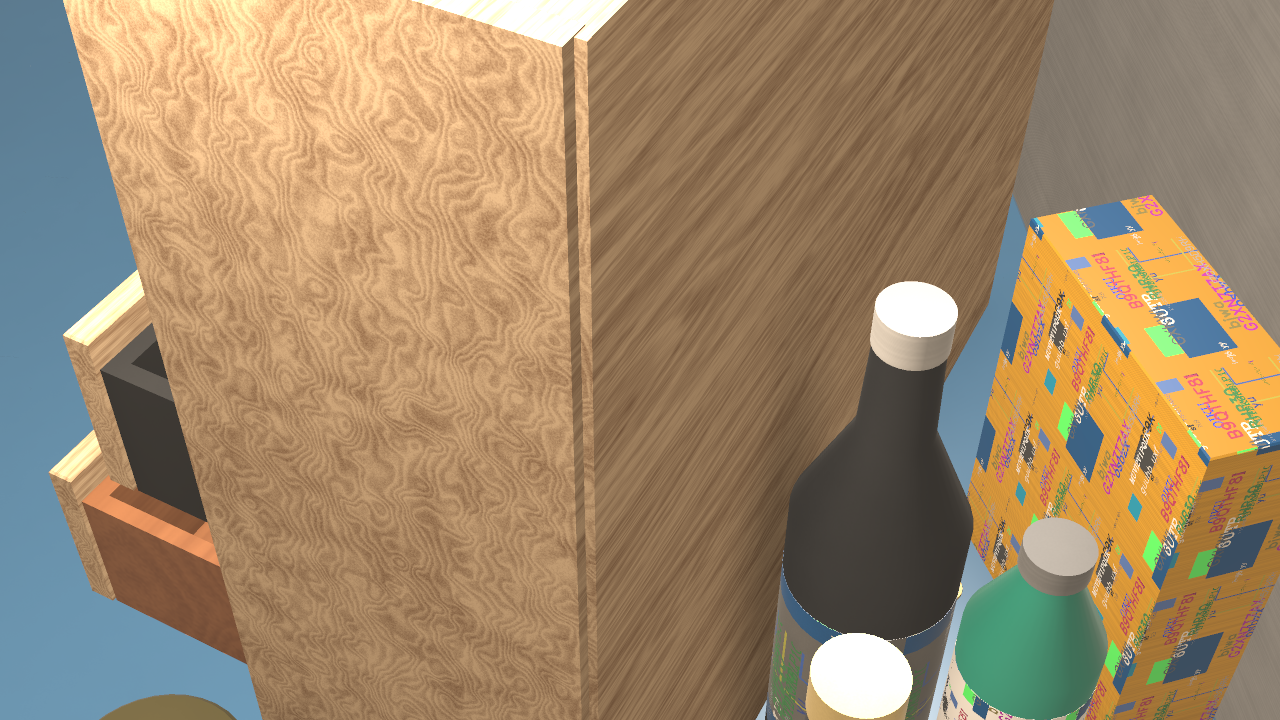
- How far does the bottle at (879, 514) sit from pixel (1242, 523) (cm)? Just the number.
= 17.1
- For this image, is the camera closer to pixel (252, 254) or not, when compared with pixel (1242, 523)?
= yes
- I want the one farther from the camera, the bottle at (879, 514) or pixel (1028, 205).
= pixel (1028, 205)
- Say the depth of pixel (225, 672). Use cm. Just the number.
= 83.3
